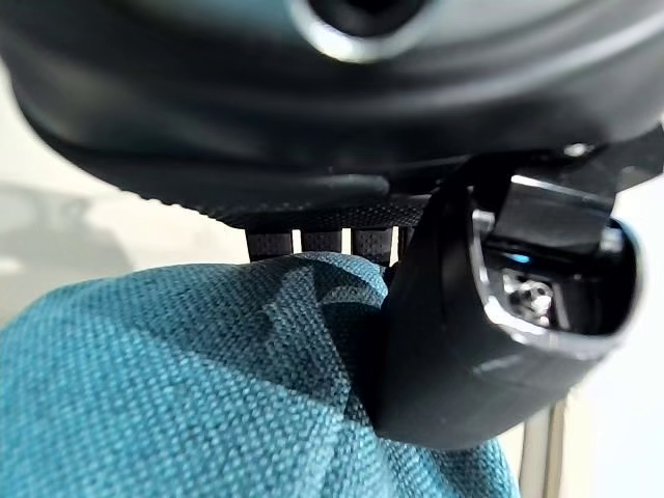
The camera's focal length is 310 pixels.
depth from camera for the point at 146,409 6.6 cm
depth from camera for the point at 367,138 5.4 cm
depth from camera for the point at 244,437 6.5 cm
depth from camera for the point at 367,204 8.0 cm
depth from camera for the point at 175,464 6.1 cm
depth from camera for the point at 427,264 6.4 cm
